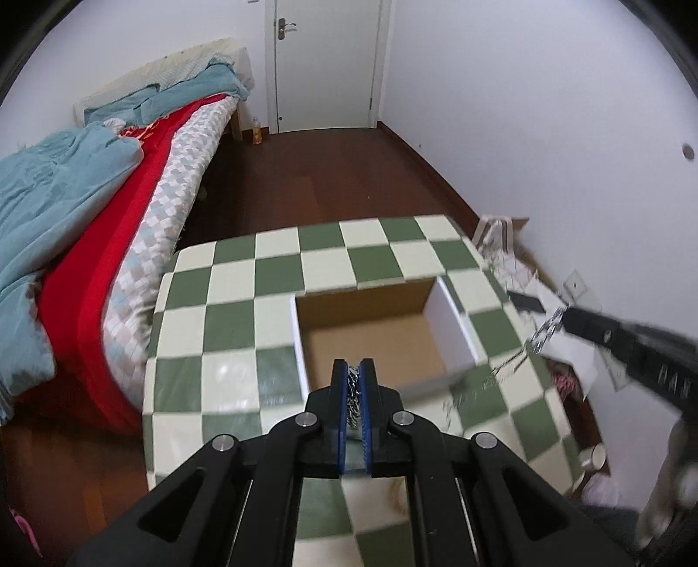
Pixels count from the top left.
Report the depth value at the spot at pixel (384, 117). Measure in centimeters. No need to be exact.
The spot at pixel (384, 117) sits about 185 cm away.
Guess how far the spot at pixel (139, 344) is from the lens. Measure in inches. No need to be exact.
Close to 12 in.
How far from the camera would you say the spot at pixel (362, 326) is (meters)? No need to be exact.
Maybe 0.34 m.
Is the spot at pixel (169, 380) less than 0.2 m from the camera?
no
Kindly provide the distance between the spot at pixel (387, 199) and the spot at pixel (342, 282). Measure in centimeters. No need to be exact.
They're about 105 cm apart.
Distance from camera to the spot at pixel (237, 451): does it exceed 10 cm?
no
